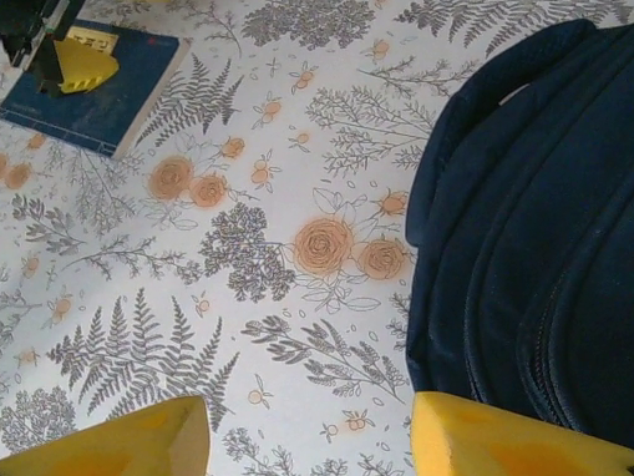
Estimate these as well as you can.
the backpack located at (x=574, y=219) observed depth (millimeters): 174
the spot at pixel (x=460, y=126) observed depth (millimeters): 258
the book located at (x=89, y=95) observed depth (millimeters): 448
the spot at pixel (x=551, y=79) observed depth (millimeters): 234
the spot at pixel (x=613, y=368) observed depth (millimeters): 142
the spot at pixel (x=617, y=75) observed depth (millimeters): 196
